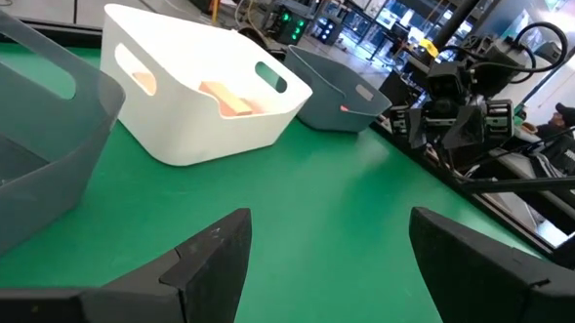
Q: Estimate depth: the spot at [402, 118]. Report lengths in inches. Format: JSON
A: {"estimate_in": 21.9}
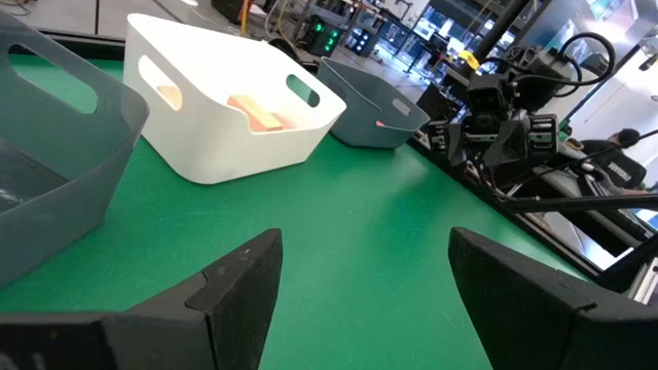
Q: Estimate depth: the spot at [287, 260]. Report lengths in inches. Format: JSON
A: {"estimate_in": 10.4}
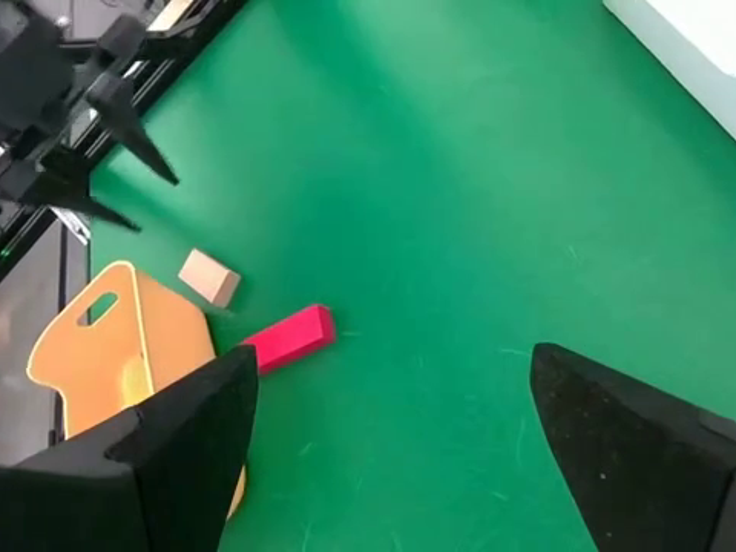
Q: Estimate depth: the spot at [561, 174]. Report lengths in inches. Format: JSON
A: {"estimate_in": 10.9}
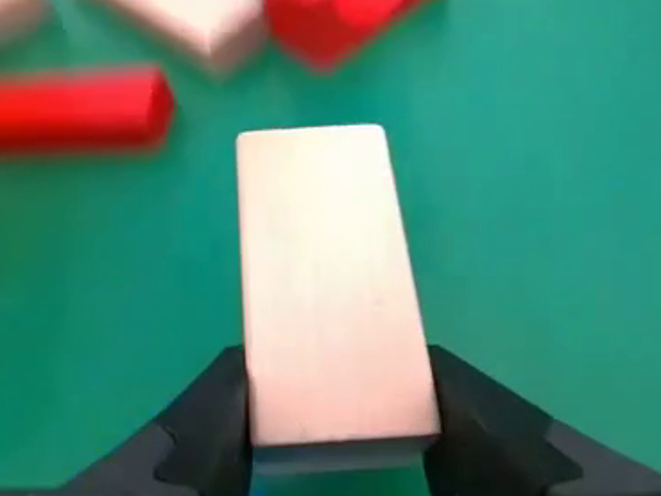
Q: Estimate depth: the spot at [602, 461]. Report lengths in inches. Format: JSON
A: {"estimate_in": 2.6}
